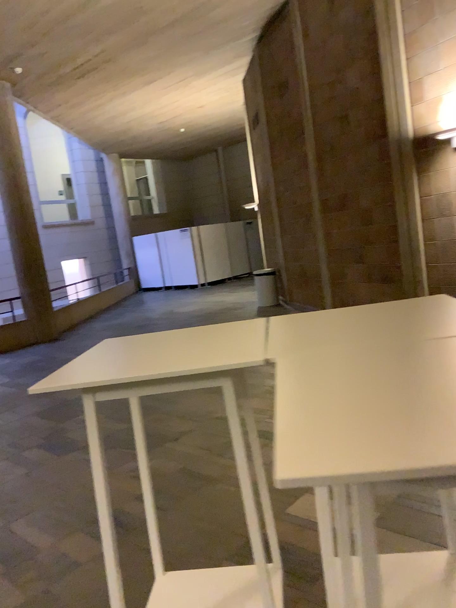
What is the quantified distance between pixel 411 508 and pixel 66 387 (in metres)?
1.91

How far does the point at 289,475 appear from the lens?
0.62 metres

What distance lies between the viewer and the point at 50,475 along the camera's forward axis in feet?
11.6

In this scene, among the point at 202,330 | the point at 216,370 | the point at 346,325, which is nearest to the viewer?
the point at 216,370

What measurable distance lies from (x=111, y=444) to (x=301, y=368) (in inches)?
135

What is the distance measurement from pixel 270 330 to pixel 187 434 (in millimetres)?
2689

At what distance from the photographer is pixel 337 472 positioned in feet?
2.00

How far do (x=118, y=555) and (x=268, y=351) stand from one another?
175 cm

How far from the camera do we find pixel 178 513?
279cm

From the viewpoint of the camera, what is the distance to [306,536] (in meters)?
2.38

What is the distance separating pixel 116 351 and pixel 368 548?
95 cm

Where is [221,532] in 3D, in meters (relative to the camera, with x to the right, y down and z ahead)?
(-0.03, 1.19, 2.56)

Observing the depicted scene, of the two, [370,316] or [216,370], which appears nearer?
[216,370]

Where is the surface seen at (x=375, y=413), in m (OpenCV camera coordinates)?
(0.22, 0.18, 0.76)

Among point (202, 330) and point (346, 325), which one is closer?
point (346, 325)

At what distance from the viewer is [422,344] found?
1.11 meters

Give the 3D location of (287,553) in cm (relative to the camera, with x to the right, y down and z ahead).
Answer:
(28, 120, 236)

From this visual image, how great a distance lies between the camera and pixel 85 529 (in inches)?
110

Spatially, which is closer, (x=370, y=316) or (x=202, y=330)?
(x=370, y=316)

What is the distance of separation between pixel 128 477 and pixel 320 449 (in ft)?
9.60

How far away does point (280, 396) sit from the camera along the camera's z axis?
90 centimetres

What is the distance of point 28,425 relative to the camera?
461 cm

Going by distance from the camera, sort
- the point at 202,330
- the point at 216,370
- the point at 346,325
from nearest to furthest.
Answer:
the point at 216,370
the point at 346,325
the point at 202,330
